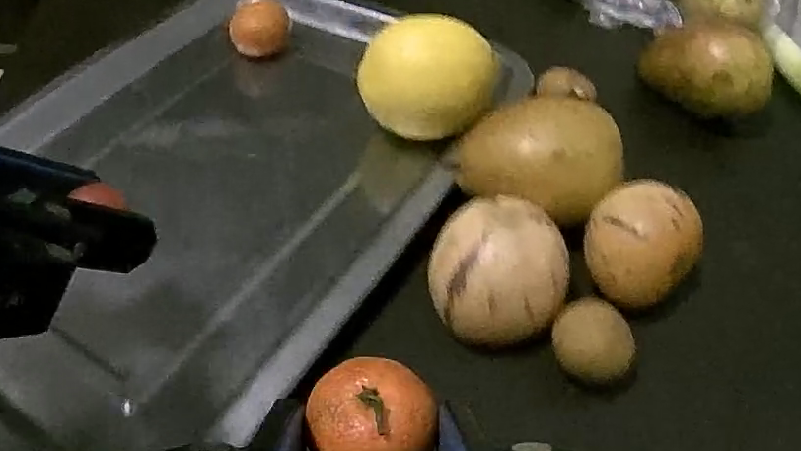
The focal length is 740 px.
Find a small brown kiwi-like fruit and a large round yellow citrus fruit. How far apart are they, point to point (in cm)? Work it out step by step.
Small brown kiwi-like fruit: pixel (595, 343), depth ≈ 23.6 cm
Large round yellow citrus fruit: pixel (424, 76), depth ≈ 30.9 cm
Difference across the image ≈ 11.6 cm
Depth difference = 30.9 - 23.6 = 7.3 cm
Distance = √(difference across the image² + depth difference²) = √(11.6² + 7.3²) = 13.7 cm
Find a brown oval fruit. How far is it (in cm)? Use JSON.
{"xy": [644, 232], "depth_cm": 24.8}
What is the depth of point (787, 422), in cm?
23.7
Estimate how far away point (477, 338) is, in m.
0.250
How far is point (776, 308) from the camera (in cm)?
27.6
